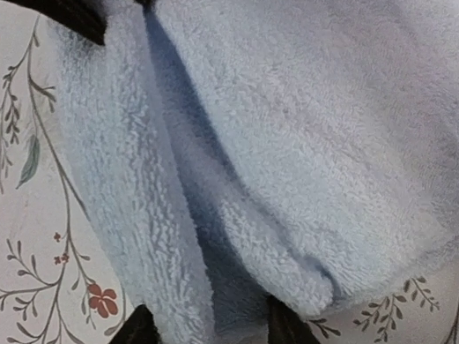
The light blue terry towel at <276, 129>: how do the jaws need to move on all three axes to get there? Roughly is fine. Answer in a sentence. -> Go 0.02 meters right, 0.06 meters up and 0.03 meters forward.
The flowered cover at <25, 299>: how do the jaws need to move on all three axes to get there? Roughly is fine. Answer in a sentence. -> Go 0.09 meters left, 0.02 meters down and 0.02 meters forward.
